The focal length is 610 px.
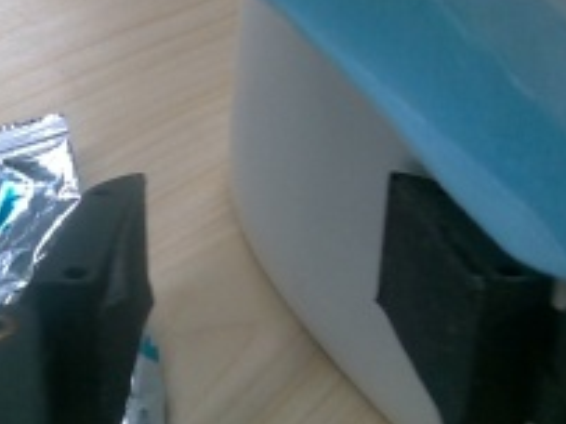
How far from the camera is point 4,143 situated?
18.4cm

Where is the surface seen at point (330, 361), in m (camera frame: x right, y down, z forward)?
(0.013, 0.043, 0.180)

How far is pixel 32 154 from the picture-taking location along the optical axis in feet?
0.607

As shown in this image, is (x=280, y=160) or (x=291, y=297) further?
(x=291, y=297)

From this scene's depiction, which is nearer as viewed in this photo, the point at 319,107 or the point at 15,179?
the point at 319,107

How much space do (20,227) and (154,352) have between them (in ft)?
0.191

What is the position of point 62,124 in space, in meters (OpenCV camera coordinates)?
(-0.072, -0.029, 0.190)

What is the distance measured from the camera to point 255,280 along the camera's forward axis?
0.627 feet

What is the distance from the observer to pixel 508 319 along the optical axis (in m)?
0.076

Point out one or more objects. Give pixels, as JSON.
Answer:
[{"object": "white wall", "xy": [316, 185]}]

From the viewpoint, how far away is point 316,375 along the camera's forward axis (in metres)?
0.177

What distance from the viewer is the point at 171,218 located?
0.651 ft

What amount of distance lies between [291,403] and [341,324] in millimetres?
27

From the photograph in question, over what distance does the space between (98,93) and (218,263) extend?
0.288 ft

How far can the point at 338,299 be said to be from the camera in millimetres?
156

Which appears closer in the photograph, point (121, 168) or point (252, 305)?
point (252, 305)

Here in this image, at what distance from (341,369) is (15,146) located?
0.121m

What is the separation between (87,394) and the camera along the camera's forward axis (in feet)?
0.248
